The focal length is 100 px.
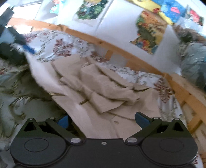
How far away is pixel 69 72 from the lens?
0.426 meters

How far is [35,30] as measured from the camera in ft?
1.610

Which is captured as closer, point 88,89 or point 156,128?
point 156,128

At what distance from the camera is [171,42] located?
0.642 m

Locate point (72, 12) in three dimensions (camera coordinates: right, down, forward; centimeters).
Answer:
(-33.0, -79.4, 72.2)

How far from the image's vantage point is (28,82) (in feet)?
0.770

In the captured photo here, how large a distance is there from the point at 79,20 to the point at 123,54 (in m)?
0.552

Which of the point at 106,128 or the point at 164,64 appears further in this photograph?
the point at 164,64

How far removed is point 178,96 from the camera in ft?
1.553

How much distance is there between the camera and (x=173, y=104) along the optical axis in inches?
18.13

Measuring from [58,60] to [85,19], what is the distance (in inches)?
23.50

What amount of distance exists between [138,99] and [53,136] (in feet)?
1.408

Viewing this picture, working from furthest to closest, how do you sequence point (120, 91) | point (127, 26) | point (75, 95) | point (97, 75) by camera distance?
point (127, 26)
point (97, 75)
point (120, 91)
point (75, 95)

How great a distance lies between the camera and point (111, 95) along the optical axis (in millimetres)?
361

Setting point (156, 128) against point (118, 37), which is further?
point (118, 37)

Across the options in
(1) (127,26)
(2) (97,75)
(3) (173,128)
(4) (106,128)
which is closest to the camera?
(3) (173,128)

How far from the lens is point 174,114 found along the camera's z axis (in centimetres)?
39.5

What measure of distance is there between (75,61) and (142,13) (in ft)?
2.372

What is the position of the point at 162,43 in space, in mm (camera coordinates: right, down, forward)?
(521, -406, 669)

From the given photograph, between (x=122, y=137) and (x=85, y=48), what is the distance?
679mm

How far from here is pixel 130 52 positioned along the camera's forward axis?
0.770 metres

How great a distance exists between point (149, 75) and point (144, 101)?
322 millimetres

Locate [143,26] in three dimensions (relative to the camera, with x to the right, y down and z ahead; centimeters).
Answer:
(34.3, -54.2, 66.1)
